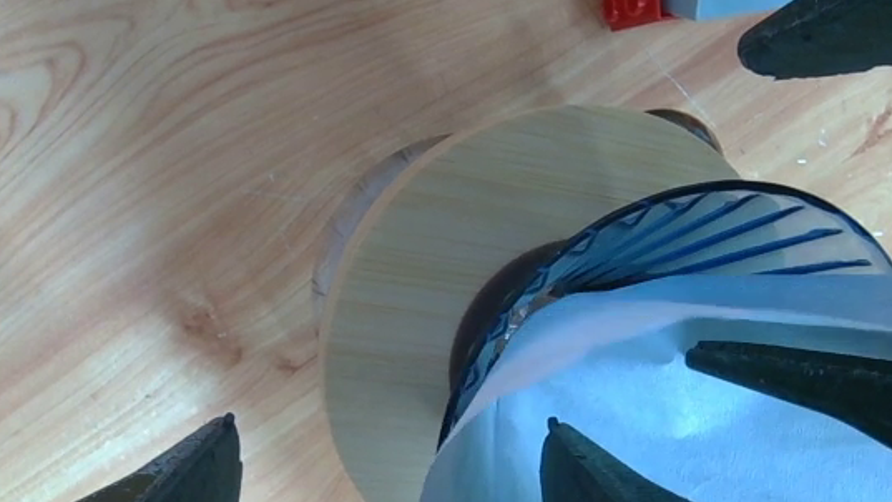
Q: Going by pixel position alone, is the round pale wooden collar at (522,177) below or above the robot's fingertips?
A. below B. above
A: B.
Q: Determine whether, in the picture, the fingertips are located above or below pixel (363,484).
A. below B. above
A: B.
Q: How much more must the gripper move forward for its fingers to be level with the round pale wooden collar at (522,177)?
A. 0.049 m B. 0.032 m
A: A.
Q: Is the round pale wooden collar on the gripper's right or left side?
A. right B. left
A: A.
